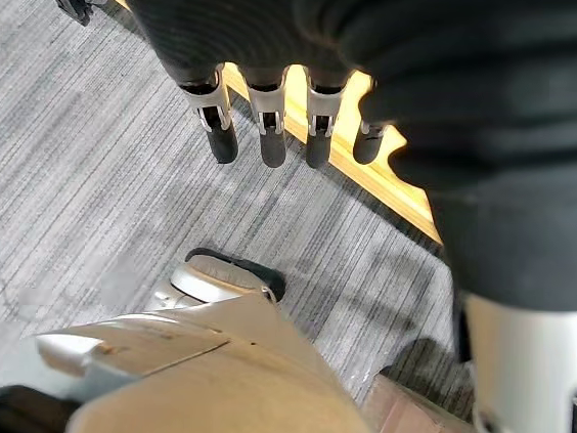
Q: Point x=330, y=274 — depth?
A: About 22.6 inches.
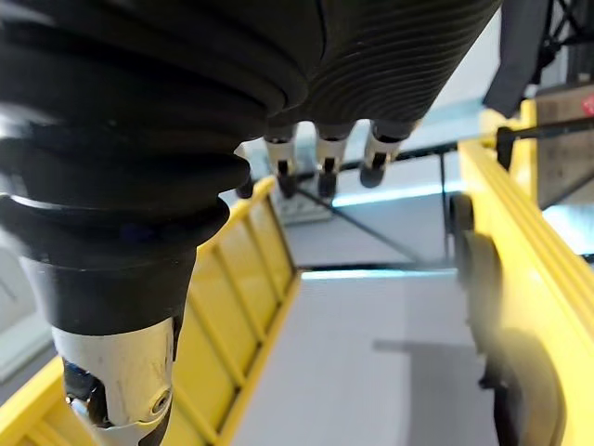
Q: Point x=82, y=296 — depth?
A: About 1.9 inches.
